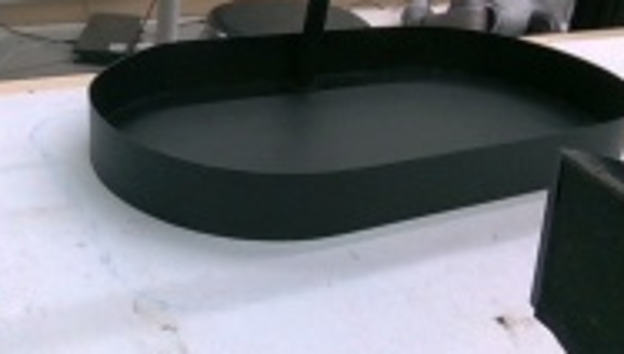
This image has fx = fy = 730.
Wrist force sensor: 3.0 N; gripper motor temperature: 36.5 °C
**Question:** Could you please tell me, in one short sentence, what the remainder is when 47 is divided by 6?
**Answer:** The remainder is 5.

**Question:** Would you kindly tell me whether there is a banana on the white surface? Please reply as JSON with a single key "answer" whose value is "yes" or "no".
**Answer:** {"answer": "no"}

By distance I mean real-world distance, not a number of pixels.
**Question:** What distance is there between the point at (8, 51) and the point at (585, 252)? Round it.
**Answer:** 2.51 m

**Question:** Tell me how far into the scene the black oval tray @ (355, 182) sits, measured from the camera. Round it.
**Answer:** 0.29 m

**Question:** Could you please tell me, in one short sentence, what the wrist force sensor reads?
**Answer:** The wrist force sensor reads 3.0 N.

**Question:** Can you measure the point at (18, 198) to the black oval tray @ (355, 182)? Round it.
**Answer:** 0.14 m

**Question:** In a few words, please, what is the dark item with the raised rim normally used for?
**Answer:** Holding or carrying small items

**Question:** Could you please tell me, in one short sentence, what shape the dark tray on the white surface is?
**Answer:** The tray is an oval with rounded ends and fairly straight sides.

